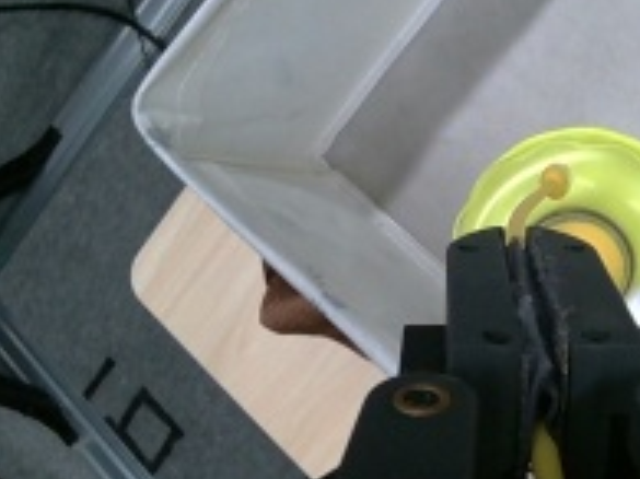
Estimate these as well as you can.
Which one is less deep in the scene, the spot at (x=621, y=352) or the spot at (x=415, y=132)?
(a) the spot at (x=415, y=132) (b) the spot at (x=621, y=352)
(b)
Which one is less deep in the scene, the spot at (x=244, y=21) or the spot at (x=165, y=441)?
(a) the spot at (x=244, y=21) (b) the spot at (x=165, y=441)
(a)
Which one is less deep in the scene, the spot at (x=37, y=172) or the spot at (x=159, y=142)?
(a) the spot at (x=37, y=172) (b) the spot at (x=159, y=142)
(b)
